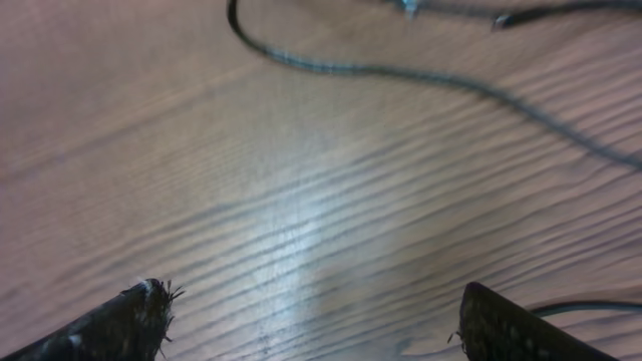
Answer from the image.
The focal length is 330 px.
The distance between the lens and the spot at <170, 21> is 0.261 m.
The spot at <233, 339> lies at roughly 0.210 m from the camera.
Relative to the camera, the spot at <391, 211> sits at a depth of 0.210 m.
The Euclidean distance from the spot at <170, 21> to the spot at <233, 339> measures 0.245 m.
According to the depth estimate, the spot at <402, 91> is 0.222 m from the camera.
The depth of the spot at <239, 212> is 0.224 m.
